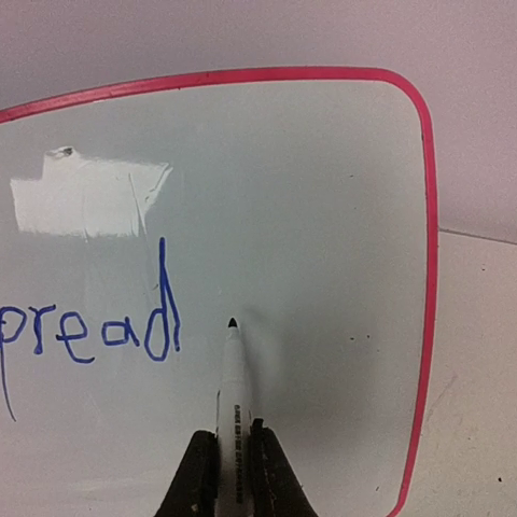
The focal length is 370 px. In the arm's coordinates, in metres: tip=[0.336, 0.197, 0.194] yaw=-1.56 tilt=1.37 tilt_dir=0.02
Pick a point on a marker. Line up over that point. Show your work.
Marker: at (233, 503)
Where the gripper would land: (239, 445)
Gap right in the picture ≈ -0.001 m
Gap up in the picture ≈ -0.020 m
Picture right, in the arm's axes = (cos(yaw), sin(yaw)) = (cos(-1.56), sin(-1.56)) = (0.011, -1.000)
Picture up, in the arm's axes = (-sin(yaw), cos(yaw)) = (1.000, 0.011)
Move = gap right * picture right + gap up * picture up = -0.001 * (0.011, -1.000) + (-0.020) * (1.000, 0.011) = (-0.020, 0.001) m
New position = tip + move = (0.336, 0.197) + (-0.020, 0.001) = (0.316, 0.198) m
Distance to move = sqrt((-0.020)^2 + 0.001^2) = 0.02002 m
Lined up before moving (within 0.02 m)? 0.02002 >= 0.02, so no
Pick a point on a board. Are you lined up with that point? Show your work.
Board: at (84, 234)
Where the gripper would land: (239, 445)
Gap right in the picture ≈ -0.063 m
Gap up in the picture ≈ 0.081 m
Picture right, in the arm's axes = (cos(yaw), sin(yaw)) = (cos(-1.56), sin(-1.56)) = (0.011, -1.000)
Picture up, in the arm's axes = (-sin(yaw), cos(yaw)) = (1.000, 0.011)
Move = gap right * picture right + gap up * picture up = -0.063 * (0.011, -1.000) + 0.081 * (1.000, 0.011) = (0.080, 0.064) m
New position = tip + move = (0.336, 0.197) + (0.080, 0.064) = (0.416, 0.261) m
Distance to move = sqrt(0.080^2 + 0.064^2) = 0.102 m
Lined up (within 0.02 m)? 0.102 >= 0.02, so no
